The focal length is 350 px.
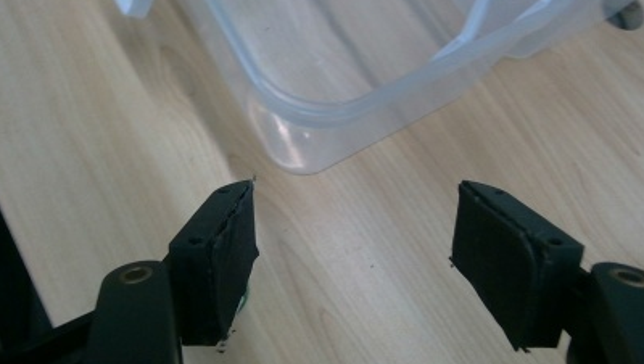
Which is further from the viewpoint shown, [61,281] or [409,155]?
[409,155]

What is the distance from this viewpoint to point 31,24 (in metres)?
0.244

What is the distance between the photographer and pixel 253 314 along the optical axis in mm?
211

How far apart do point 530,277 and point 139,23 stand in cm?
28.9

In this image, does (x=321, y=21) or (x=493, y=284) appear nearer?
(x=493, y=284)

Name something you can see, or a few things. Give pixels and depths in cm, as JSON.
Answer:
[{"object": "box", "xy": [338, 110], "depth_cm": 14.7}]

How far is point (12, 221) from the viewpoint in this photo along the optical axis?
20.8 centimetres

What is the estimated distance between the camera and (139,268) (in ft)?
0.223

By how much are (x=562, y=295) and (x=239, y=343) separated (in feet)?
0.598

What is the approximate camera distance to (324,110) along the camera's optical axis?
14.5cm

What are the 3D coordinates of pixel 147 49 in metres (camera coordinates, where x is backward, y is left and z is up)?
(-0.250, 0.125, 0.095)

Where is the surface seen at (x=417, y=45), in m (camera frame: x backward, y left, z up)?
(-0.282, -0.078, 0.110)

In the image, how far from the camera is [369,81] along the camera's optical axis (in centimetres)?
26.6

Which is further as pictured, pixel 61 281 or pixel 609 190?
pixel 609 190

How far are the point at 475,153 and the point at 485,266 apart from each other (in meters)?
0.196

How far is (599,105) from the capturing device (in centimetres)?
29.1

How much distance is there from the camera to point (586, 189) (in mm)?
266

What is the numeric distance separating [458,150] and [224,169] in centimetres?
16.9
